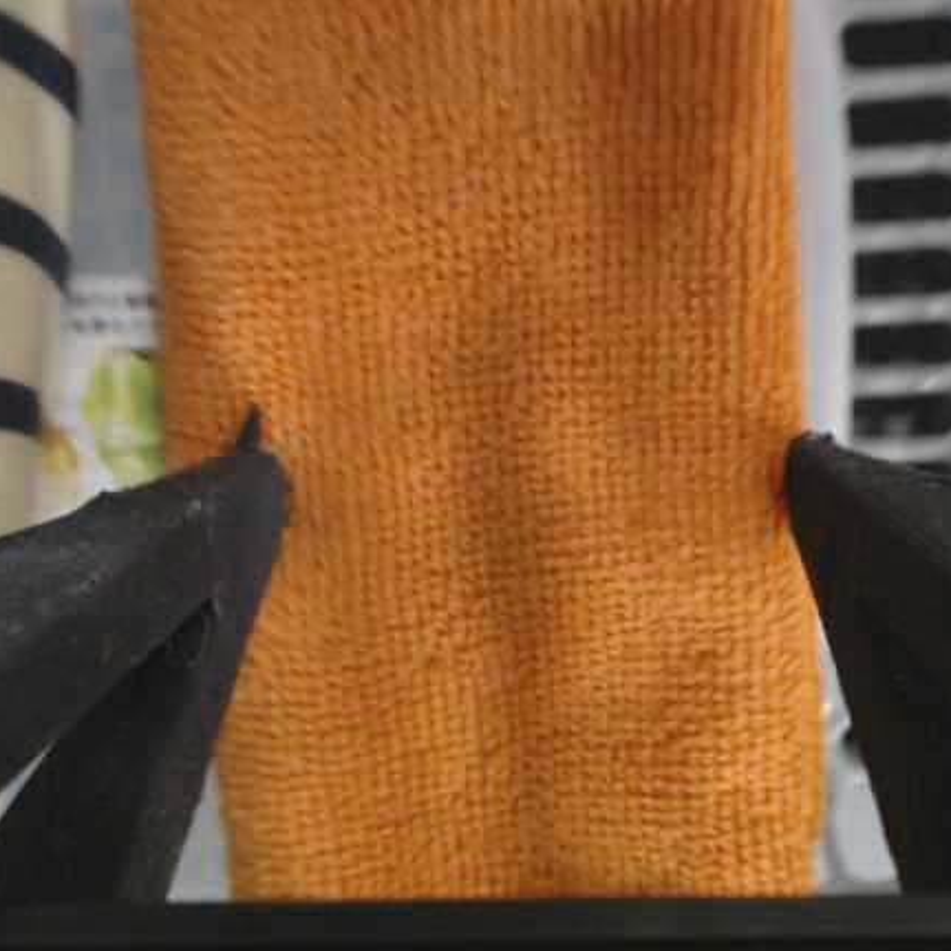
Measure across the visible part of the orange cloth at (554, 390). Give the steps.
Actual size ≈ 7.4 cm
Endpoints: (165, 402), (798, 383)
Apparent size = √((798 - 165)² + (402 - 383)²) = 633 px
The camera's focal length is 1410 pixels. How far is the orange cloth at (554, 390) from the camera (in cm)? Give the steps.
Distance from the camera = focal length × actual size / apparent size = 1410 × 7.4 / 633 = 16.5 cm
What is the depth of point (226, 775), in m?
0.175
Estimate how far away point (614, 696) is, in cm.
16.8
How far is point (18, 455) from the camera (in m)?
0.163
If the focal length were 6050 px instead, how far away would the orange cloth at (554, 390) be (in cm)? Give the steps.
Distance from the camera = focal length × actual size / apparent size = 6050 × 7.4 / 633 = 70.7 cm
